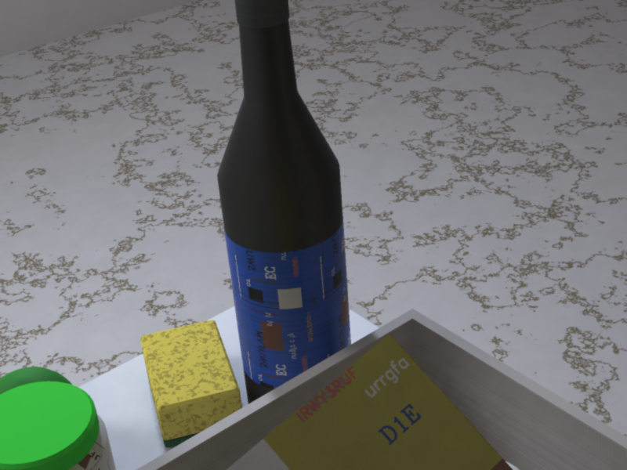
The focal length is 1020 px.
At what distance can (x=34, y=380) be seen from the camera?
0.663 m

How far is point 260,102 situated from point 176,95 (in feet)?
7.890

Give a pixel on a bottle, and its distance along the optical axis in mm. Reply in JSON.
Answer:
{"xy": [280, 214], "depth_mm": 603}

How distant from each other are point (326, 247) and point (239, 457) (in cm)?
13.8

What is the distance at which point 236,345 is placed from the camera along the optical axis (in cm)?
78.6

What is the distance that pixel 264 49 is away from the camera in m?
0.573

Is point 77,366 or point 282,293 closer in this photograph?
point 282,293

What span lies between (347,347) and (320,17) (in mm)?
2864

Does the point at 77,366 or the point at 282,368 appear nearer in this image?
the point at 282,368

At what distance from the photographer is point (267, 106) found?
1.935ft

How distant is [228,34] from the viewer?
10.920 ft

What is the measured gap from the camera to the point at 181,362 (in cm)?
71.6

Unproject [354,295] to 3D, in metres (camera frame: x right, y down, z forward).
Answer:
(0.082, 0.122, 2.039)

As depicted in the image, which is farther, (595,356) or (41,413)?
(595,356)

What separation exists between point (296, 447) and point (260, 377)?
0.741ft

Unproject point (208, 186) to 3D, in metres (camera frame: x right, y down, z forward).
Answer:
(-0.253, -0.119, 2.468)

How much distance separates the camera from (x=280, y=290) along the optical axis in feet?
2.073

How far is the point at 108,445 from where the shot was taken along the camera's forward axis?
57.9 cm
